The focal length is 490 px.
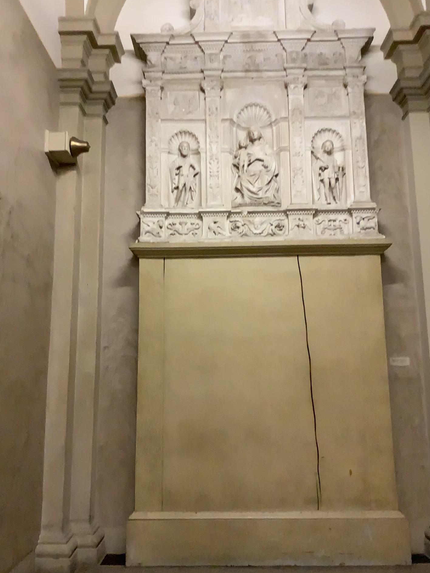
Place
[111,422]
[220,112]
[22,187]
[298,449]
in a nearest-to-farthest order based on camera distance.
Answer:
[22,187]
[298,449]
[111,422]
[220,112]

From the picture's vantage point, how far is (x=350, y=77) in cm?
470

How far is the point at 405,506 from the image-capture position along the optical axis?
13.8 ft

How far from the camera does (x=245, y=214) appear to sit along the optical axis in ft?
14.6

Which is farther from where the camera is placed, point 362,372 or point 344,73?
point 344,73

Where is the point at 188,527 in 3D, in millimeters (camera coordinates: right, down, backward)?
(-209, 1923, -3905)

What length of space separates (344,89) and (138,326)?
299cm

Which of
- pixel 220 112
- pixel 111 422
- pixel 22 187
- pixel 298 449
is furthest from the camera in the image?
pixel 220 112

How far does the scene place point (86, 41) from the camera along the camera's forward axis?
4608mm

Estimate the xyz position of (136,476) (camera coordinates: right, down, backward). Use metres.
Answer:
(-0.65, 1.58, -4.04)

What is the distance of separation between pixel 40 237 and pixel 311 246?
229cm

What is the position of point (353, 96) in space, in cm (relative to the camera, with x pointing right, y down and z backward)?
(133, -183, -466)

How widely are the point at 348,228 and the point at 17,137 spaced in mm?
2815

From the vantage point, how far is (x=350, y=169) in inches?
177

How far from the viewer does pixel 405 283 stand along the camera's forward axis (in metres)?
4.48

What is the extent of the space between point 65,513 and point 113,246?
232 cm

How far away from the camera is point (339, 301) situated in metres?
4.26

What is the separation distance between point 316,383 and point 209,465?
1.13m

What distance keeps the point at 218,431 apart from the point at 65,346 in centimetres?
149

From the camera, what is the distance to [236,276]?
4.31 metres

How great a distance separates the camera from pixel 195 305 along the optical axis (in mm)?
4274

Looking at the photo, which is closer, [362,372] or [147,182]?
[362,372]
